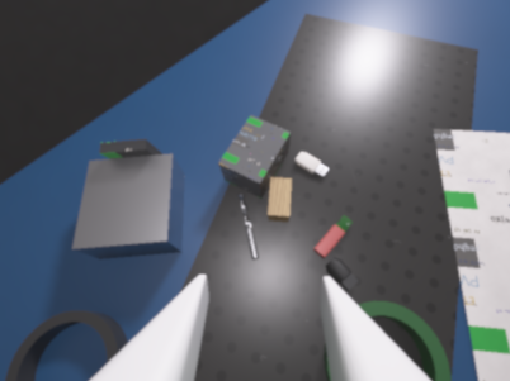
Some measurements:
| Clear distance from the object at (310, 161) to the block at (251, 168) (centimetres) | 1.2 |
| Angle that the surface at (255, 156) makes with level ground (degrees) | 0 |
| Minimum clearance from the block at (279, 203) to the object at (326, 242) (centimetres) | 3.9 |
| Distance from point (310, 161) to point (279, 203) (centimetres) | 6.9 |
